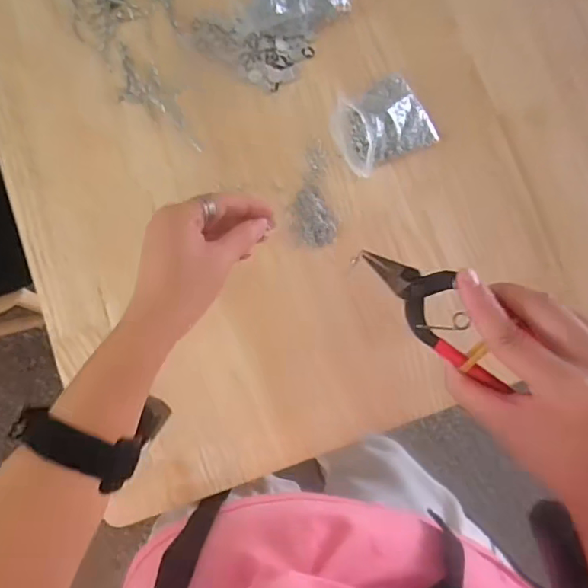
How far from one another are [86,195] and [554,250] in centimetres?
51.3

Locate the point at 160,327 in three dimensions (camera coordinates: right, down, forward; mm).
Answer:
(-87, 22, 353)

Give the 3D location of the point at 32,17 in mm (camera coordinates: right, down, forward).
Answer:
(-284, -301, 586)

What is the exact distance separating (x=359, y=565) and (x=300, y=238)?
0.320 m

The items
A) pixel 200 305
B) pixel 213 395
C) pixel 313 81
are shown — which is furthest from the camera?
pixel 313 81

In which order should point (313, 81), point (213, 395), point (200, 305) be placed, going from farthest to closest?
point (313, 81), point (213, 395), point (200, 305)

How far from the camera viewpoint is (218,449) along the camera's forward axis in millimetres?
536

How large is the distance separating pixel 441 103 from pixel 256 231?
337 mm

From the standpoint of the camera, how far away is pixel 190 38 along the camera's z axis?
595 mm

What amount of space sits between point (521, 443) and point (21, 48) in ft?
1.997

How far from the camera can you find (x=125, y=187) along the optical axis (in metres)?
0.572

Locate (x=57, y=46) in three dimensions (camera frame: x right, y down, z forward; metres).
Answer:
(-0.255, -0.267, 0.581)

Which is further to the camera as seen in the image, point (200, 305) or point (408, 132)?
point (408, 132)

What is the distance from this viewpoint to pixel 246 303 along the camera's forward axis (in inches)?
21.67

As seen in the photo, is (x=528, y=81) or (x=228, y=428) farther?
(x=528, y=81)

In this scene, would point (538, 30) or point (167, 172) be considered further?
point (538, 30)

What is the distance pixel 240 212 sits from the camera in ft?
1.274

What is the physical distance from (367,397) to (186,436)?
0.187 meters

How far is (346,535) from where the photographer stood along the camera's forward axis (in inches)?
15.69

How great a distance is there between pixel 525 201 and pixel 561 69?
16.8 cm

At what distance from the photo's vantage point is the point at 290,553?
38.5 cm

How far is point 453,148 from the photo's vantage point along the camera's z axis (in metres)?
0.605

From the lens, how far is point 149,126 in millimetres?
581
